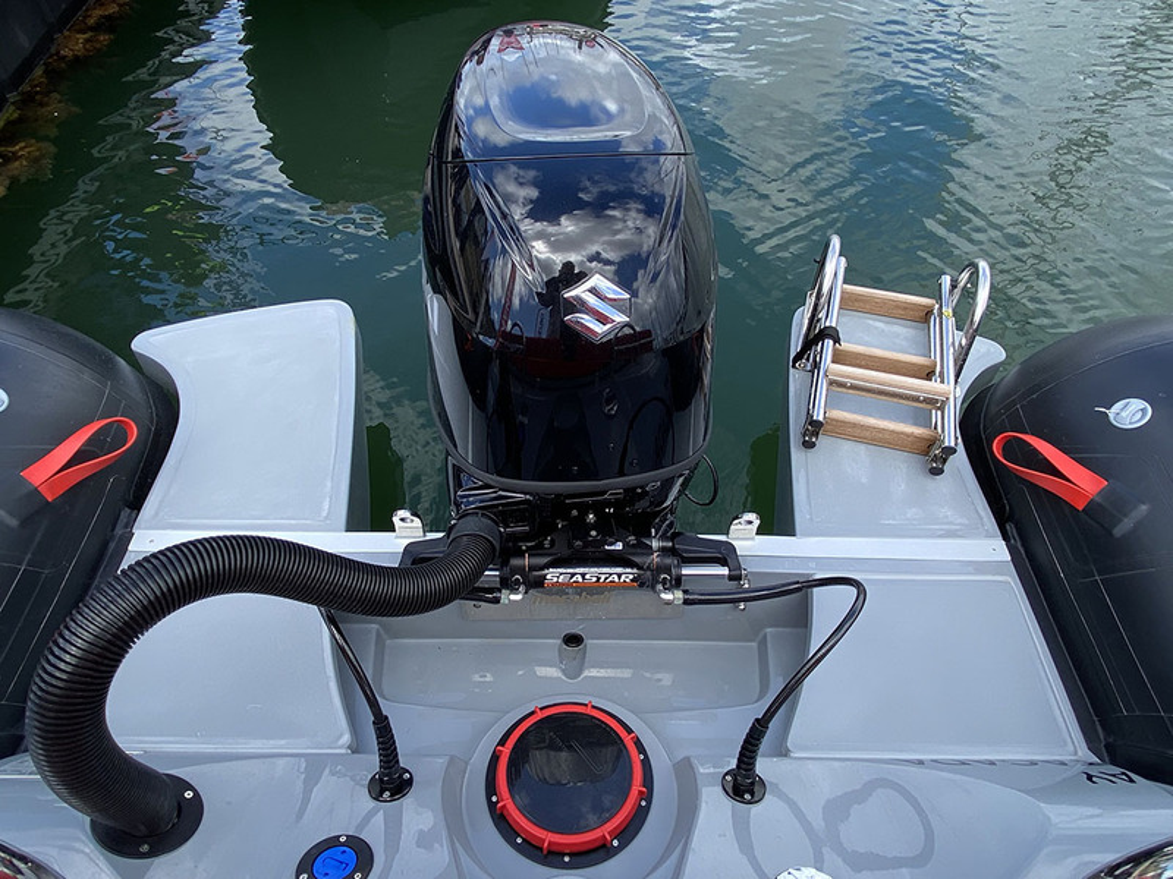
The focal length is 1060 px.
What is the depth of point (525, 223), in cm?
145.8
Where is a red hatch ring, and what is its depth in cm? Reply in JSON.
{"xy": [585, 835], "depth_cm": 143.3}
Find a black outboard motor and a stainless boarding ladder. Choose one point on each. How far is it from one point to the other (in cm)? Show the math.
Black outboard motor: pixel (565, 290), depth: about 142.9 cm
Stainless boarding ladder: pixel (889, 364), depth: about 229.1 cm
Difference across the image: about 68.1 cm
Depth difference = 229.1 - 142.9 = 86.2 cm
Total distance = sqrt(difference across the image^2 + depth difference^2) = sqrt(68.1^2 + 86.2^2) = 109.9 cm
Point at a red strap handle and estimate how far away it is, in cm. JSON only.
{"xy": [66, 450], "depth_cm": 178.8}
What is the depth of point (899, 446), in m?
2.075
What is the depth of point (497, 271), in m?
1.462
